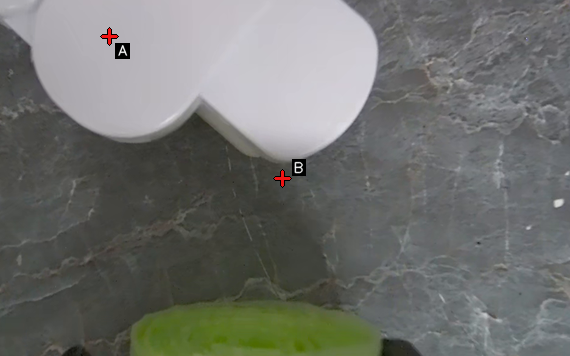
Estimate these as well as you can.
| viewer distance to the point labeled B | 11.7 cm |
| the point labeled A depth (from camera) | 8.4 cm |
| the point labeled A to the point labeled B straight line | 5.8 cm |
